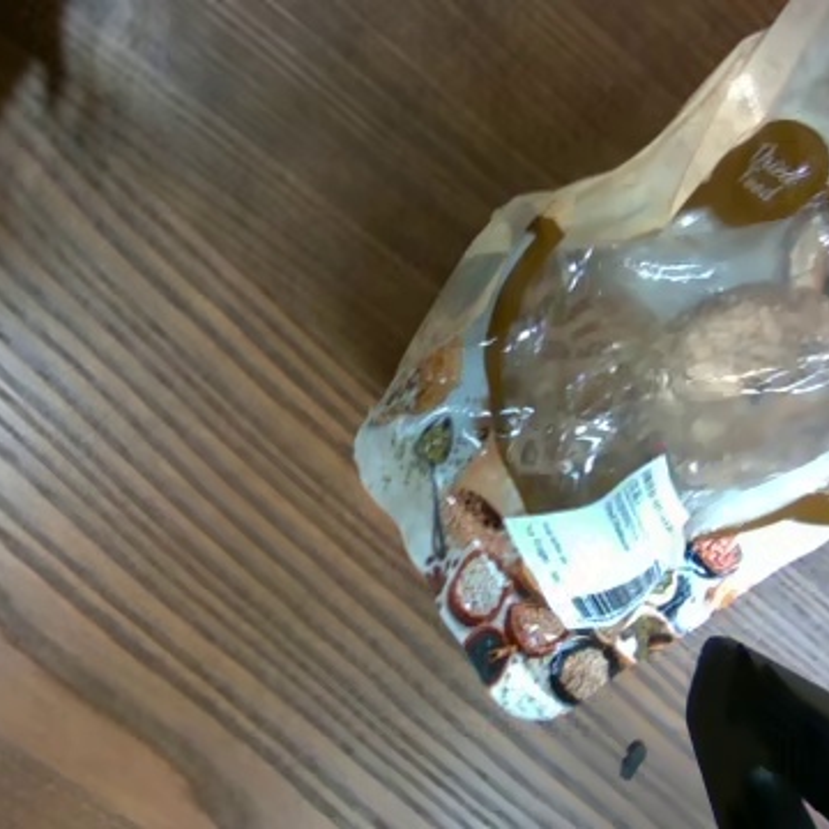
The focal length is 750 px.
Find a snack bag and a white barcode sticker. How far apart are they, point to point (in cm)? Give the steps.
Snack bag: at (735, 330), depth ≈ 15.4 cm
White barcode sticker: at (602, 549), depth ≈ 17.4 cm
Gap across the image ≈ 5.3 cm
Depth gap = 17.4 − 15.4 = 2.0 cm
Distance = √(gap across the image² + depth gap²) = √(5.3² + 2.0²) = 5.7 cm
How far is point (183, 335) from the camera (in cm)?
18.6
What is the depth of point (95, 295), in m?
0.183
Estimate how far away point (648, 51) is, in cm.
17.0
